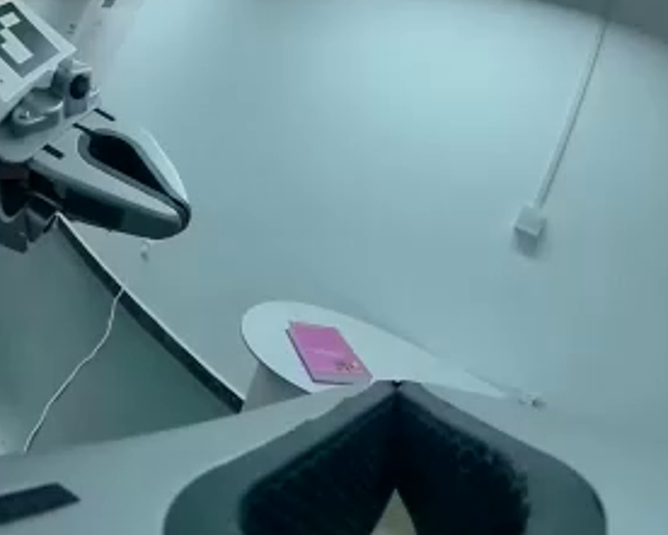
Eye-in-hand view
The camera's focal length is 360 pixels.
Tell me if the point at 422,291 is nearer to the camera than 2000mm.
yes
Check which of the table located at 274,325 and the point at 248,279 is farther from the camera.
point at 248,279
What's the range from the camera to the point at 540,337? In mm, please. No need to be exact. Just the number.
1106
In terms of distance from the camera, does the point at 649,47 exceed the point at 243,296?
no
